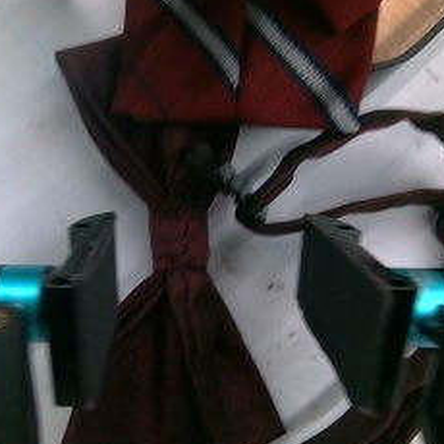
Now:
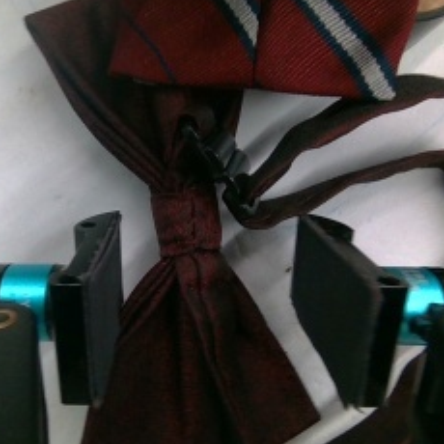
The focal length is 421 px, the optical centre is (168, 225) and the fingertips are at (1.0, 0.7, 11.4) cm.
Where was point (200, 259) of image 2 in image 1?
[188, 274]
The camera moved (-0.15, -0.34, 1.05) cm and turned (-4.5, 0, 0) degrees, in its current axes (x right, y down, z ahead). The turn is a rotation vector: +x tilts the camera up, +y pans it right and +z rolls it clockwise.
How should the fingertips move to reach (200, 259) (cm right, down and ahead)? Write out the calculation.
In image 1: (188, 274)
Lens distortion: small
With the camera's turn undone = (188, 274) rotated by (4.5, 0, 0) degrees = (188, 241)
Parallax in y = 241 - 259 = -18 px
Pixels from centre = 241 - 225 = 16 px
Depth = (focal length * move down - pixels from centre * move ahead) / parallax = (421 * (-0.34) - 16 * 1.05) / (-18) = (-143.14 - 16.8) / (-18) = -159.94 / (-18) = 8.9 cm
Right of the camera = (x - centre x) * depth / focal length = (200 - 168) * 8.9 / 421 = 0.7 cm
Down from the camera = (y - centre y) * depth / focal length = (259 - 225) * 8.9 / 421 = 0.7 cm
From the fingertips = (right, down, depth) - fingertips = (0.7, 0.7, 8.9) - (1.0, 0.7, 11.4) = (-0.3, 0.0, -2.5) cm
Between the fingers? yes
